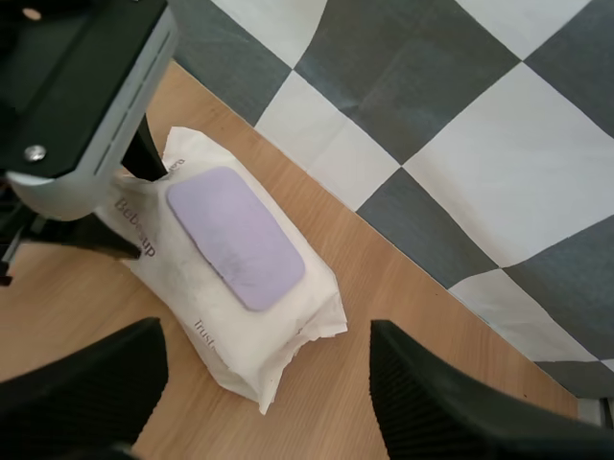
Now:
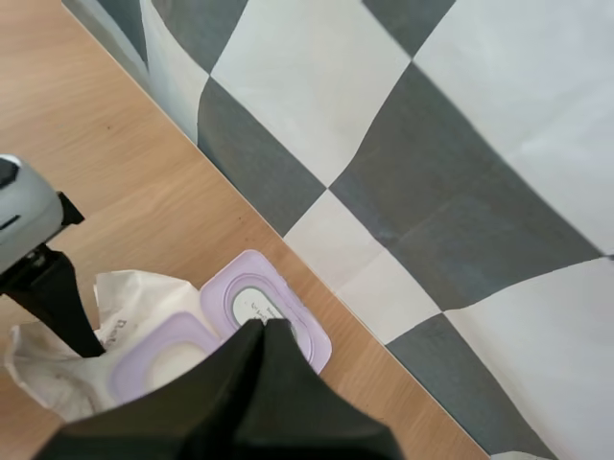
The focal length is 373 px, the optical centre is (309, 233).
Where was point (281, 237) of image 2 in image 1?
[252, 126]
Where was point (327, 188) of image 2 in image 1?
[292, 69]
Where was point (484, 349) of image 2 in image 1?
[437, 187]
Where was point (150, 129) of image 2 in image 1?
hidden
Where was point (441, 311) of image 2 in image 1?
[400, 165]
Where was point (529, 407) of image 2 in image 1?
[474, 228]
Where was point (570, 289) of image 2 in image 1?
[498, 103]
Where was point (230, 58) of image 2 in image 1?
out of view
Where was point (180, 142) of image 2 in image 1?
hidden
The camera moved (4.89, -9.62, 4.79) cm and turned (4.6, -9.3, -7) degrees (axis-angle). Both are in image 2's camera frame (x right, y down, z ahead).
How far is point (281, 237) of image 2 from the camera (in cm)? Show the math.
Same point in image 1: (252, 126)
Lens distortion: small
With the camera's turn undone = (252, 126) rotated by (-4.6, 9.3, 7) degrees = (325, 156)
Disparity in y = 156 − 237 = -81 px
Pixels from centre = 156 − 233 = -77 px
Depth = (focal length × move down − pixels from centre × move ahead) / disparity = (373 × (-9.62) − (-77) × 4.79) / (-81) = (-3588.26 − (-368.83)) / (-81) = -3219.43 / (-81) = 39.7 cm
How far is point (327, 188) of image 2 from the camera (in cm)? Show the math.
Same point in image 1: (292, 69)
Lens distortion: small
With the camera's turn undone = (292, 69) rotated by (-4.6, 9.3, 7) degrees = (370, 105)
Disparity in y = 105 − 188 = -83 px
Pixels from centre = 105 − 233 = -128 px
Depth = (focal length × move down − pixels from centre × move ahead) / disparity = (373 × (-9.62) − (-128) × 4.79) / (-83) = (-3588.26 − (-613.12)) / (-83) = -2975.14 / (-83) = 35.8 cm
